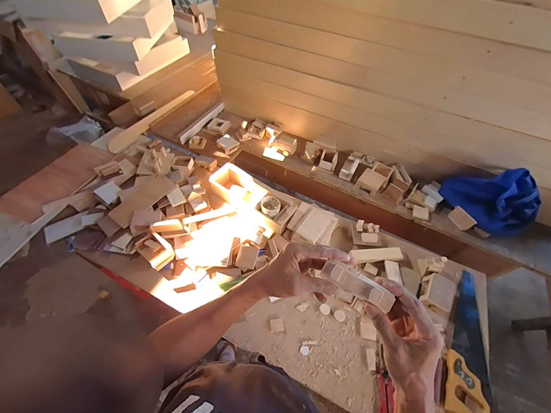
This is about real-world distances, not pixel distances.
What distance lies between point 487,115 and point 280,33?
2.333 feet

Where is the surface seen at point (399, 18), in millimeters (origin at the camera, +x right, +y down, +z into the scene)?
(356, -540, 670)

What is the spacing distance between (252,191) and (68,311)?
1336mm

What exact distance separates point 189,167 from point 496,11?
3.274 ft

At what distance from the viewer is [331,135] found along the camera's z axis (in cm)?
98.2

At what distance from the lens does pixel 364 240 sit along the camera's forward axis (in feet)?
2.576

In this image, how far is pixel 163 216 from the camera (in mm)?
791

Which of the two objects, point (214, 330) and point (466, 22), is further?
point (466, 22)

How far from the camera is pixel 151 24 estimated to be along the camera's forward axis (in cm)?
105.6

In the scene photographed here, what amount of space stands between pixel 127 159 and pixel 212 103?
1.577 feet

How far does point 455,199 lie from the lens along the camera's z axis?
828 millimetres

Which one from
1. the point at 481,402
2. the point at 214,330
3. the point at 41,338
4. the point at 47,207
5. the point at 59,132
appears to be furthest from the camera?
the point at 59,132

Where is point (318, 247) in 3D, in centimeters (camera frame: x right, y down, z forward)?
(6.6, 6.3, 35.5)

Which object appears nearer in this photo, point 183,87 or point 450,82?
point 450,82

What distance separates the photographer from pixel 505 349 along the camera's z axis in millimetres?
1273

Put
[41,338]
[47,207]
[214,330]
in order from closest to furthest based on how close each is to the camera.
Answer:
[214,330] < [47,207] < [41,338]

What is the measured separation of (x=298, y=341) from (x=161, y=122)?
1.028 metres

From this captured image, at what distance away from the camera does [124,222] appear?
2.491 ft

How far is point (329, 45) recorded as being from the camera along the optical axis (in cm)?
79.7

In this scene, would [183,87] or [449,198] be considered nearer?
[449,198]

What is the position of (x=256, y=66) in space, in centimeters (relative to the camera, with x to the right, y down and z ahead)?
(-7.6, -55.4, 92.2)

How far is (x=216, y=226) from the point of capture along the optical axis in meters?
0.811

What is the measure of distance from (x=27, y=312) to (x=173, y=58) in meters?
1.606
